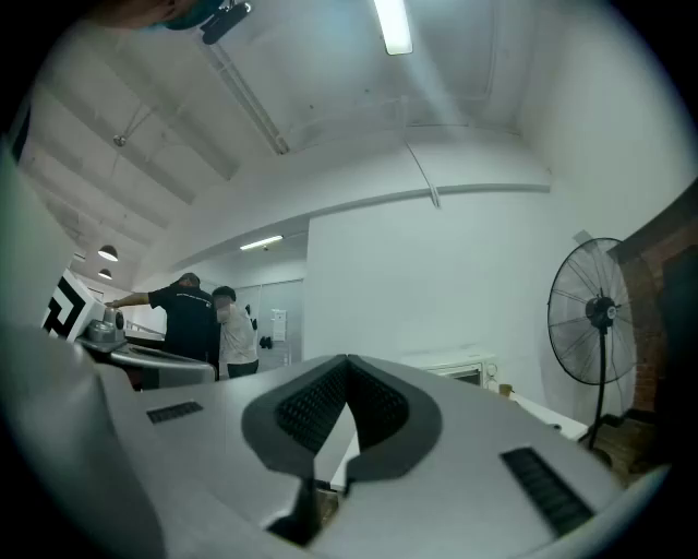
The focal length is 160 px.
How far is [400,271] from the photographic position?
3.310 feet

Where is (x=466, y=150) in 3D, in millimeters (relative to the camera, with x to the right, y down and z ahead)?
(1061, -1151, 1082)

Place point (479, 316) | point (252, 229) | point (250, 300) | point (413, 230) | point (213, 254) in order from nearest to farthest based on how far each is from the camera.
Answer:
point (479, 316)
point (413, 230)
point (252, 229)
point (213, 254)
point (250, 300)

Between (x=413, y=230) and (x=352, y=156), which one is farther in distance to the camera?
(x=352, y=156)

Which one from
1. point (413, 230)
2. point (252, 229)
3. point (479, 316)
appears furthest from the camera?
point (252, 229)

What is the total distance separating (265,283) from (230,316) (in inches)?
98.98

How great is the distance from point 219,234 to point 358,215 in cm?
171.8

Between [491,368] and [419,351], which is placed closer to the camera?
[491,368]

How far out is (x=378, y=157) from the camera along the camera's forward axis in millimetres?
1306

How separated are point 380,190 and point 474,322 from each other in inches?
44.14

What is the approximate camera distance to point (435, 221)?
3.413ft

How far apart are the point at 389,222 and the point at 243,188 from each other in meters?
2.018

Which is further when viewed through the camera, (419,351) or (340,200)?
(340,200)

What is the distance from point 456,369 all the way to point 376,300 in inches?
22.64

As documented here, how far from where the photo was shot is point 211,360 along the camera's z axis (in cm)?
120.0

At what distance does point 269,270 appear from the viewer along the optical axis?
12.239ft

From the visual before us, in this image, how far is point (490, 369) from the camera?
1.531 ft

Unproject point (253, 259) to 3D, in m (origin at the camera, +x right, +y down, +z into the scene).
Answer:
(-2.548, -0.463, 3.996)

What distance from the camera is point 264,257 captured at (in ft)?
12.769

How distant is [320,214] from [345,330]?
3.122 ft

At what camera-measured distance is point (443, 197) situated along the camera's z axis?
107.8 centimetres

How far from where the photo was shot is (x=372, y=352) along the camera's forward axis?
2.985 feet

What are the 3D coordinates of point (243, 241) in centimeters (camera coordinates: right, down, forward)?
(-118.3, -39.1, 163.7)
